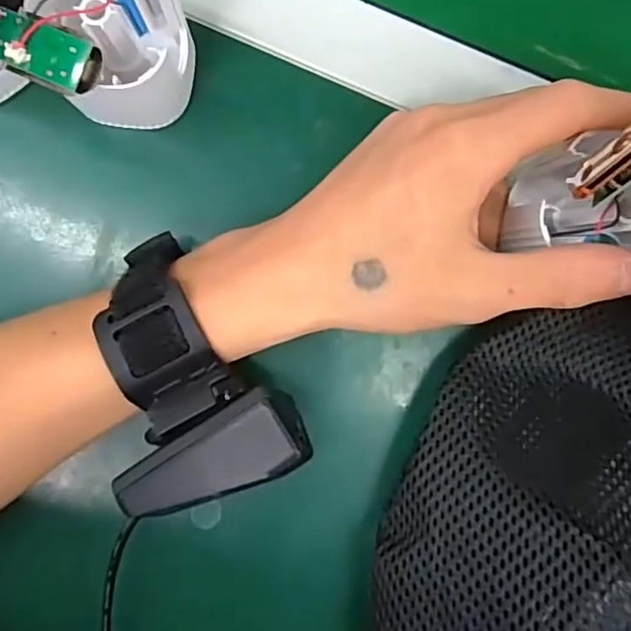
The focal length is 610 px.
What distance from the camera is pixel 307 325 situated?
225 mm

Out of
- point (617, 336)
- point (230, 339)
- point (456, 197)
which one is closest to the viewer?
point (456, 197)

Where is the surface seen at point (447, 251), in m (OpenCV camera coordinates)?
(0.045, -0.023, 0.209)

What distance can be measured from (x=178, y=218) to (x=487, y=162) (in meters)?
0.176

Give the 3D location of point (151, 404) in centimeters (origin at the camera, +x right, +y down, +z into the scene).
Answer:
(-6.2, 3.1, 23.3)

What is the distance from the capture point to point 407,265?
0.212 metres

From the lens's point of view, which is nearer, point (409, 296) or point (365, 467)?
point (409, 296)

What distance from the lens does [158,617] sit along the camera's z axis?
0.933ft

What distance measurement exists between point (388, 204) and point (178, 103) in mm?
118

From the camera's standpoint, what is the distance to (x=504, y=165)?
0.203 m

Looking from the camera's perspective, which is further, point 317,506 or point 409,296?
point 317,506

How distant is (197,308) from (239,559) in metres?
0.125

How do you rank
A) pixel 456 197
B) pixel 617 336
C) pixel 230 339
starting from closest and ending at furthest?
1. pixel 456 197
2. pixel 230 339
3. pixel 617 336

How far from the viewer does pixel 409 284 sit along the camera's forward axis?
0.214 m

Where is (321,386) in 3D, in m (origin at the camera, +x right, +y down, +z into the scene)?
(0.002, 0.029, 0.282)

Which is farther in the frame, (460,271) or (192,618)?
(192,618)

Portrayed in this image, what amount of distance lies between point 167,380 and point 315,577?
0.383 ft

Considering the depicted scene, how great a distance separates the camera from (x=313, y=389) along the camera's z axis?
28.1 centimetres

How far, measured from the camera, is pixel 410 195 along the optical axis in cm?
20.6

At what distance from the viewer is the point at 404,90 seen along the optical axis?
0.891 feet

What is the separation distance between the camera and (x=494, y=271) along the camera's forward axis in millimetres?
209

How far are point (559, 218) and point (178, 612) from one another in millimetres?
233

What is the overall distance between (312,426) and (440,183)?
130 mm
